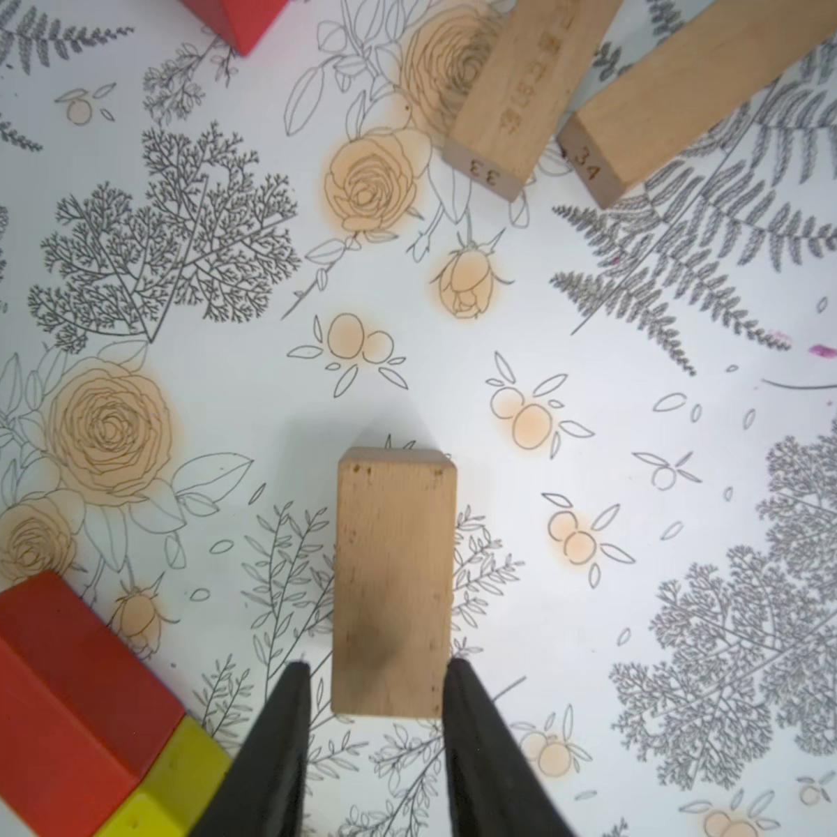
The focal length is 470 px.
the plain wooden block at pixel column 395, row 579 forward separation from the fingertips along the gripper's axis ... 2.2 cm
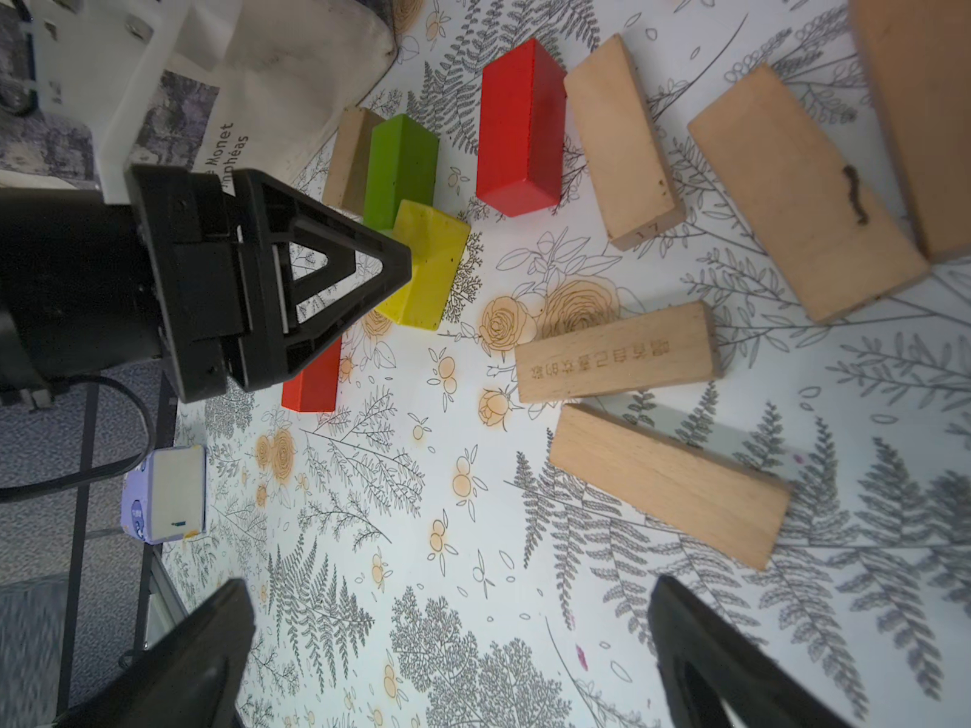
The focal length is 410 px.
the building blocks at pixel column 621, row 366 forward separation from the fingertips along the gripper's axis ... 7.4 cm
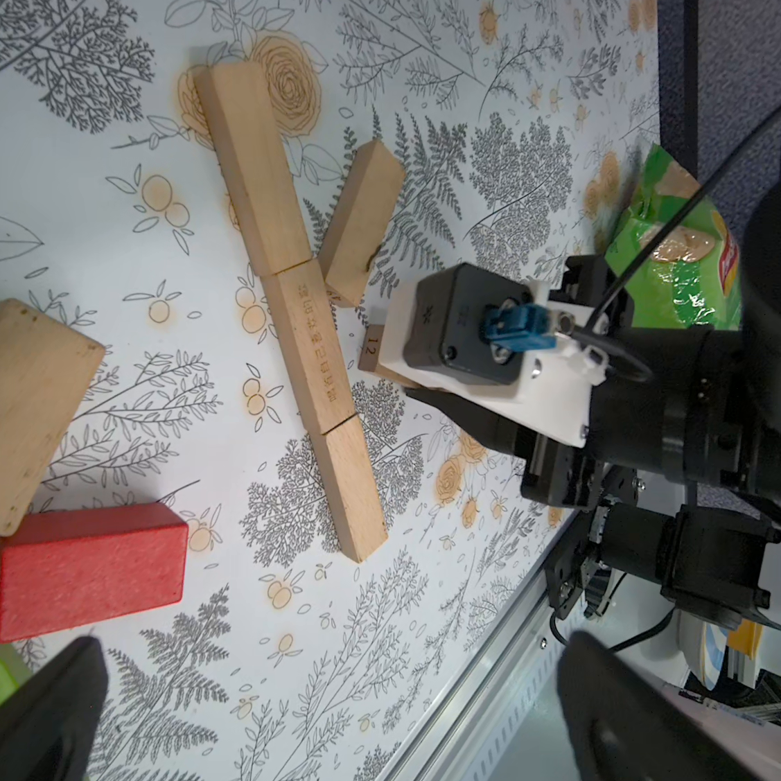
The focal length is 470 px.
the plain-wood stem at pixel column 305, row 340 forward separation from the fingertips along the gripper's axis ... 13.9 cm
